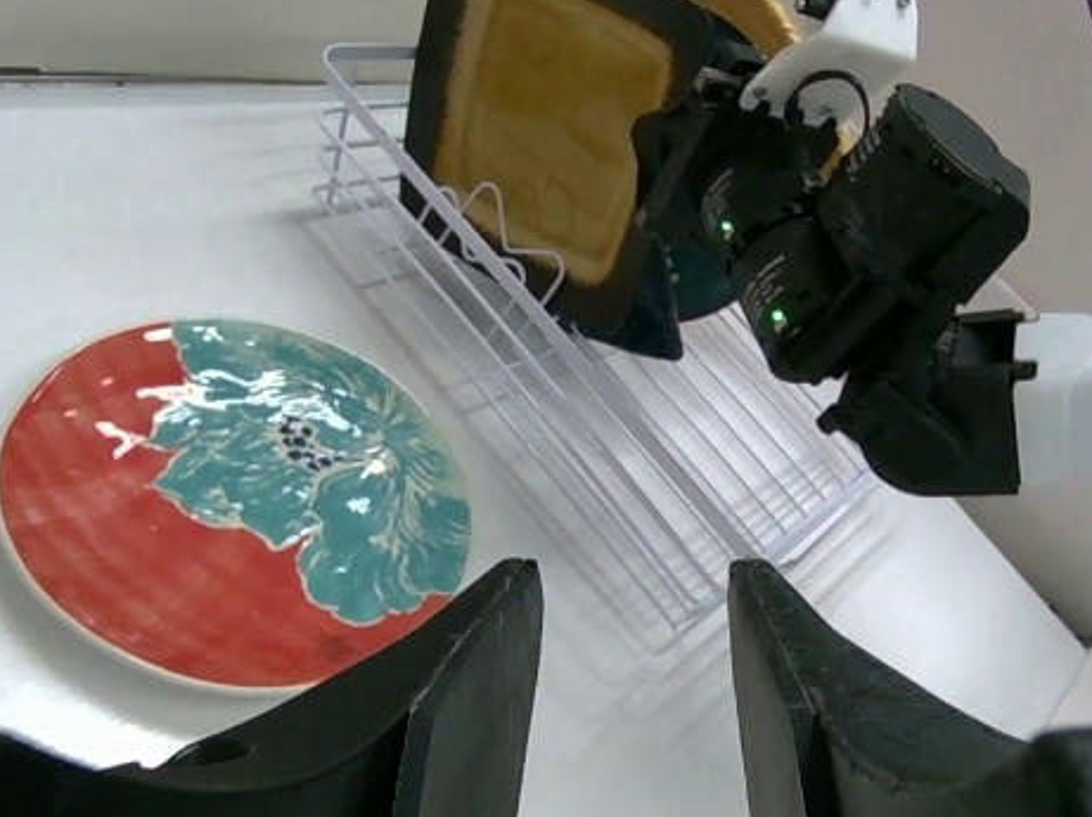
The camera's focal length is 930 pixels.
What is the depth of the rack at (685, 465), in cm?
66.8
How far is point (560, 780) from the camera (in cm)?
46.4
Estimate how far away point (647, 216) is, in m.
0.456
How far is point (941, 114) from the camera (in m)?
0.353
